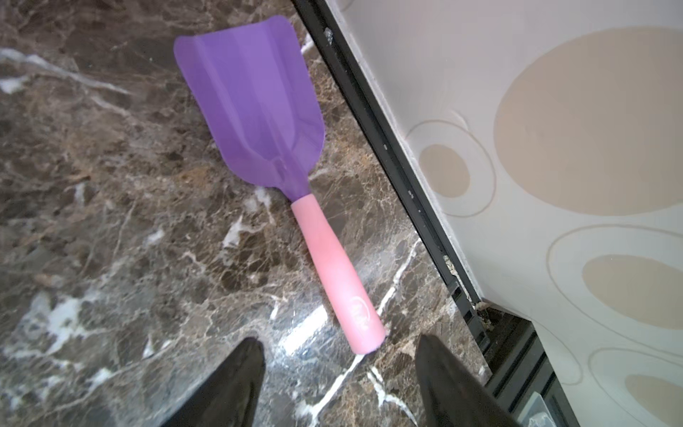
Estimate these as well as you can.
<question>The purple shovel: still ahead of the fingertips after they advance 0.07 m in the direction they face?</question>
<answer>Yes</answer>
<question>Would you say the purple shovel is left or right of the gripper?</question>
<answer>Left</answer>
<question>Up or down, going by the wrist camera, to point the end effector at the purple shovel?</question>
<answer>Up</answer>
